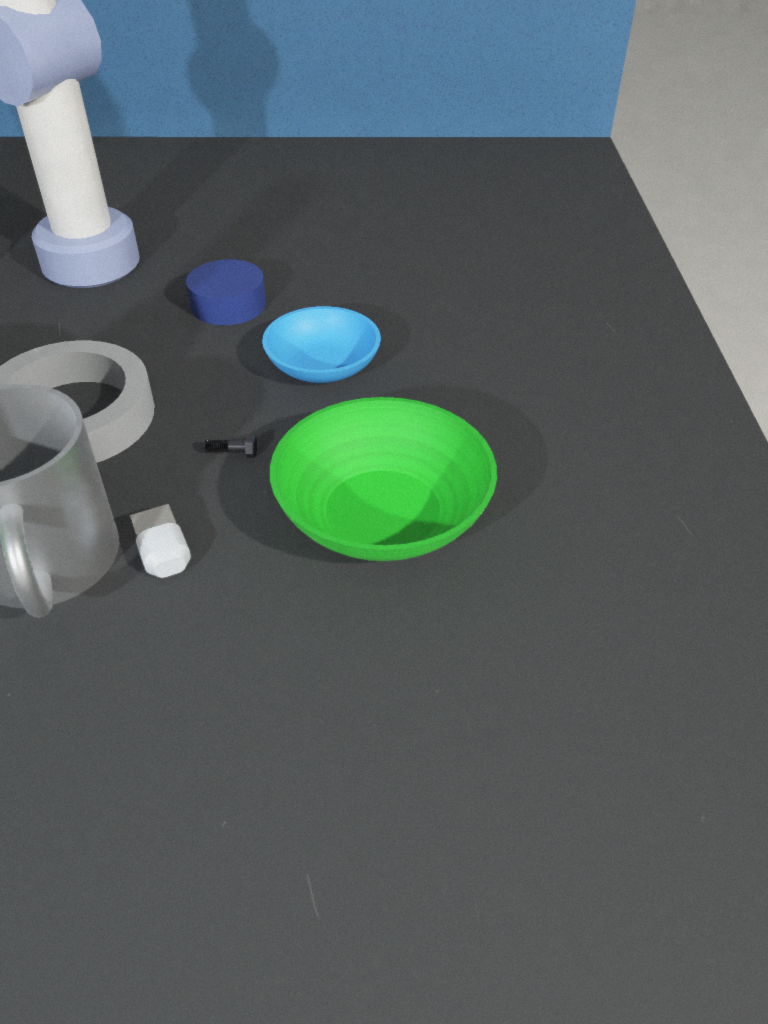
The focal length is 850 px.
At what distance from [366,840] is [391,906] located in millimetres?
28

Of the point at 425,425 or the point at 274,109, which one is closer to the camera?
the point at 425,425

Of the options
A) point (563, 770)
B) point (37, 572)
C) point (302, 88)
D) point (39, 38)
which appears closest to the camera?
point (563, 770)

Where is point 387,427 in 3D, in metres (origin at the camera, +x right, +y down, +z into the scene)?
(0.002, -0.051, 0.510)

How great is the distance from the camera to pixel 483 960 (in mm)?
321

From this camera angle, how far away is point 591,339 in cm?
61.7

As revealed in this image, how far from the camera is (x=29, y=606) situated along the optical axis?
386mm

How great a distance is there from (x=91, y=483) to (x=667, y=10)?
387.1 cm

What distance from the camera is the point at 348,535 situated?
47.1cm

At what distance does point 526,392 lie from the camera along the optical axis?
1.874 feet

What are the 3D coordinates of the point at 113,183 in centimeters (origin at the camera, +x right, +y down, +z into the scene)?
(-25.3, -30.7, 79.6)

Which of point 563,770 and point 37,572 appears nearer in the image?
point 563,770

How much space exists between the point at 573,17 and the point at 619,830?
2.605 ft

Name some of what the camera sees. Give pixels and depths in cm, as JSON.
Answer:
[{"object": "bowl", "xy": [321, 343], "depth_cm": 60.4}]

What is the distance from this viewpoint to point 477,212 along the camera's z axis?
0.759m

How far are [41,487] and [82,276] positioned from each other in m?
0.318

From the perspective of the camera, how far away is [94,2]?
0.826 metres

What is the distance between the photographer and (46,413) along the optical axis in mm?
442
